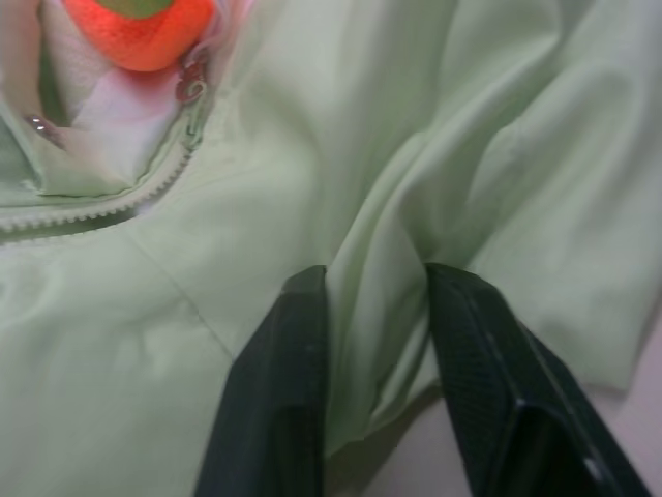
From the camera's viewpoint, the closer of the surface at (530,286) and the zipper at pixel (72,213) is the surface at (530,286).
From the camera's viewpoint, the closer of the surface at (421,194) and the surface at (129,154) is the surface at (421,194).
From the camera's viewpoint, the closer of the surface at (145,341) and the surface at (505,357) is the surface at (505,357).
